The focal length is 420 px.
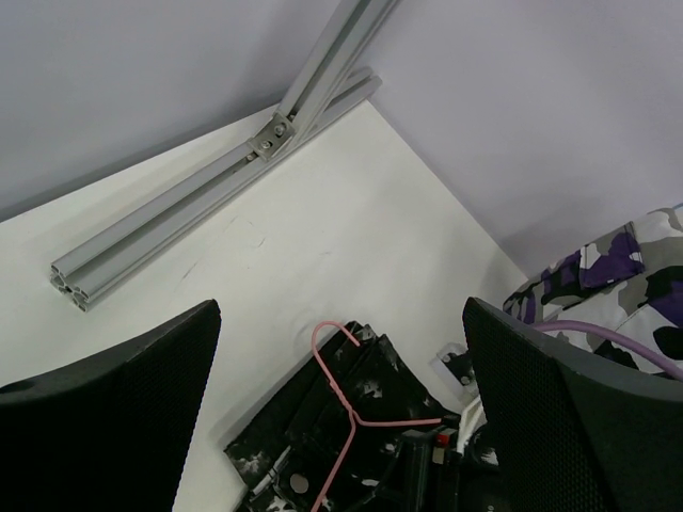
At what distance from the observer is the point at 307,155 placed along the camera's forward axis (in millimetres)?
607

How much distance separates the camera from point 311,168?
0.598 m

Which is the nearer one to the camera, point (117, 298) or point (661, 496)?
point (661, 496)

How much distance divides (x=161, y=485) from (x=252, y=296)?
1.162 feet

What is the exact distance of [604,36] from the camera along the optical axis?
553mm

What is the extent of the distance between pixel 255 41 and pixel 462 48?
346mm

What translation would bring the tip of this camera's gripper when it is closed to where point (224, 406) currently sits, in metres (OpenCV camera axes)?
(-0.109, 0.118, 0.233)

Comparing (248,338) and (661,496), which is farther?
(248,338)

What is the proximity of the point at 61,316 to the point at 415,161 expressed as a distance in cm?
59.5

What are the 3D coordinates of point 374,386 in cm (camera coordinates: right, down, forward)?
(3.1, 13.5, 44.0)

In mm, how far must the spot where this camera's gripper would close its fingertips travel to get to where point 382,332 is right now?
391

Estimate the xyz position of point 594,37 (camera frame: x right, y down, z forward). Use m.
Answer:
(0.338, -0.299, 0.558)

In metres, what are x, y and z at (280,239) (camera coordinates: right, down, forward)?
(-0.079, -0.024, 0.507)

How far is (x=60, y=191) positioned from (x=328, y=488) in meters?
0.386

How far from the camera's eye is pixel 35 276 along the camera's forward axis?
13.67 inches

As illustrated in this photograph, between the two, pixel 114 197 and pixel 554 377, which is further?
pixel 114 197

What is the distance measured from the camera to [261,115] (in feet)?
1.937

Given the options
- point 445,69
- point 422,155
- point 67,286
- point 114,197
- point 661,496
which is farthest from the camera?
point 422,155

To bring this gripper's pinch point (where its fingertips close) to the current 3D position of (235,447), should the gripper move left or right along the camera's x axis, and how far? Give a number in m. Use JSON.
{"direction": "left", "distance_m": 0.090}

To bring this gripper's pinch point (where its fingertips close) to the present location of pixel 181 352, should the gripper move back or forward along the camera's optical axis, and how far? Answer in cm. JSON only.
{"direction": "back", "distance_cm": 3.5}

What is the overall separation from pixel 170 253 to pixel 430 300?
360 mm

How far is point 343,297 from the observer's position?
0.520 m

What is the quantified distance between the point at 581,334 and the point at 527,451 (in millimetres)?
407

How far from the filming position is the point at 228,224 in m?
0.477

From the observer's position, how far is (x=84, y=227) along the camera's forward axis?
0.390 m

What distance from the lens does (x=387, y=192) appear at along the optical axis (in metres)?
0.670

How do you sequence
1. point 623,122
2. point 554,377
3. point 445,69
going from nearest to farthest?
point 554,377
point 623,122
point 445,69
